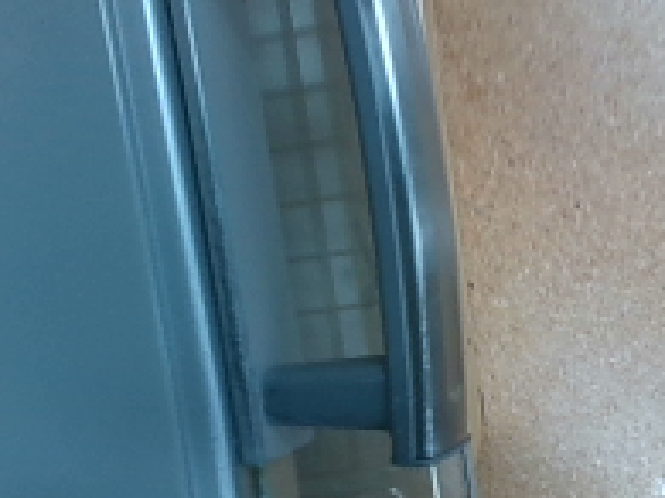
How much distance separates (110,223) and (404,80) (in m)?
0.072

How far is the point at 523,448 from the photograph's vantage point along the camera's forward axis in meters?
0.462

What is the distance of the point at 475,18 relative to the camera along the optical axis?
45.7 cm

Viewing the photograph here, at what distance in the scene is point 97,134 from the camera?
230mm

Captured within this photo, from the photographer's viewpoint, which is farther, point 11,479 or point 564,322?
point 564,322

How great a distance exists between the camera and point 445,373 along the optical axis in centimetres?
21.1

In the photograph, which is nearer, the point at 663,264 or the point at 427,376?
the point at 427,376

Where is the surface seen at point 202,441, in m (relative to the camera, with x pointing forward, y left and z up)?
(0.230, 0.029, -0.043)

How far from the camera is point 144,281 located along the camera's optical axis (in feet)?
0.754

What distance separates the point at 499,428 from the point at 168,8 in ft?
0.948

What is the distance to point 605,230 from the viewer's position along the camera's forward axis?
0.451 m

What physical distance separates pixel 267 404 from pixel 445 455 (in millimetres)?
44

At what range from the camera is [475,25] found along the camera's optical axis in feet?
1.501

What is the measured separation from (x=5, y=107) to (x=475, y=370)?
0.919 feet

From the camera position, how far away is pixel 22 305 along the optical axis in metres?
0.235

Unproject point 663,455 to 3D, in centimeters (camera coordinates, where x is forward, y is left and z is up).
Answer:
(45.1, -14.3, -8.9)

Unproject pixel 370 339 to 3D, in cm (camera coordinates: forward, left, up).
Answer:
(34.0, -1.2, -3.0)

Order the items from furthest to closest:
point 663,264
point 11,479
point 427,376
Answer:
point 663,264 > point 11,479 > point 427,376

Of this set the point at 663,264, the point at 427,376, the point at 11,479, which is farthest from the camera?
the point at 663,264

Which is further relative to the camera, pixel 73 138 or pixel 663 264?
pixel 663 264

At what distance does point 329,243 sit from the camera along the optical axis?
1.117 feet

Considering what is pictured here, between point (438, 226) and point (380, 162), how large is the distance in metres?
0.018
